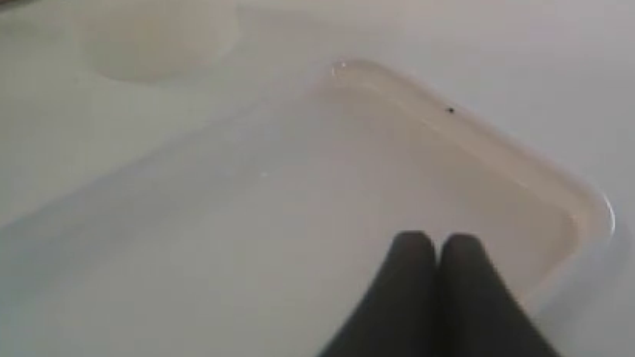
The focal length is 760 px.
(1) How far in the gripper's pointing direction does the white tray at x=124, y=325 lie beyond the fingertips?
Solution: Around 4.9 inches.
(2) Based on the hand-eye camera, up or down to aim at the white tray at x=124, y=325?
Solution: Down.
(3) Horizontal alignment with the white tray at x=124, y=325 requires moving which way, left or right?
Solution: Left.
